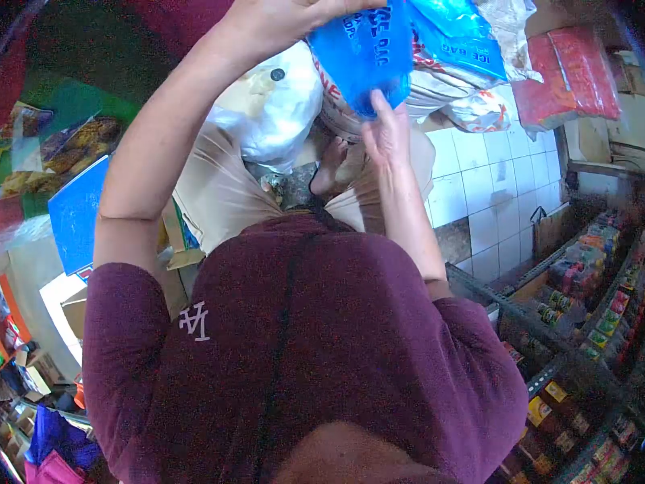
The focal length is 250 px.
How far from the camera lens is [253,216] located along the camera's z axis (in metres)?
0.454

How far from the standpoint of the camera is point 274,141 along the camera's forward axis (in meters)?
0.506

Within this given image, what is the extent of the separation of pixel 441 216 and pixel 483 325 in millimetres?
799

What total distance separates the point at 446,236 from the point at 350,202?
70.3 centimetres

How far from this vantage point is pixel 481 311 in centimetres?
26.0

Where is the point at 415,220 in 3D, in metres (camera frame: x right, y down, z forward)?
(0.132, -0.032, 0.336)

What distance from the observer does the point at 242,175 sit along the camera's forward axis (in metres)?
0.436

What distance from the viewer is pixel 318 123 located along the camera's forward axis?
0.730 meters

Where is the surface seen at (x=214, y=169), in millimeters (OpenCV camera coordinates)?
(-191, -130, 401)

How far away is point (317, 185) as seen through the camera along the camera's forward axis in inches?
30.43

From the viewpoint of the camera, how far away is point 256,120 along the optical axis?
48.0 centimetres

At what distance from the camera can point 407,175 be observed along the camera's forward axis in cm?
32.9

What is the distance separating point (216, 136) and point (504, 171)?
124.0 cm

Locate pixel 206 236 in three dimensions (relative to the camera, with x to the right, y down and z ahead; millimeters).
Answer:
(-214, -11, 426)

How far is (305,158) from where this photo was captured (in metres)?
0.821
